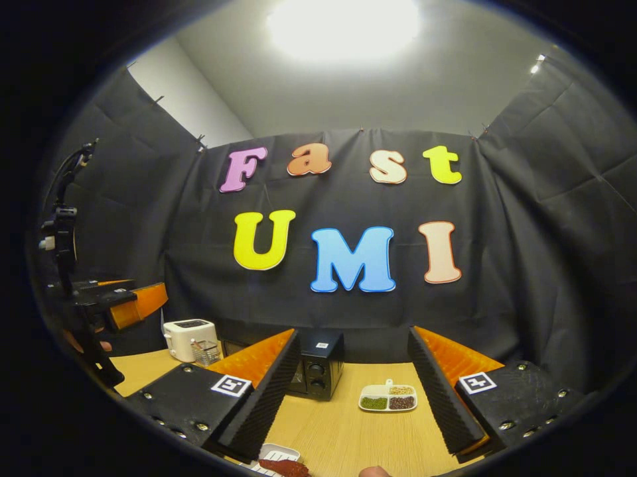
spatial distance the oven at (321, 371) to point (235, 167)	1.183 m
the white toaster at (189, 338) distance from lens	0.570 m
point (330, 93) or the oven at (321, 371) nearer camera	the oven at (321, 371)
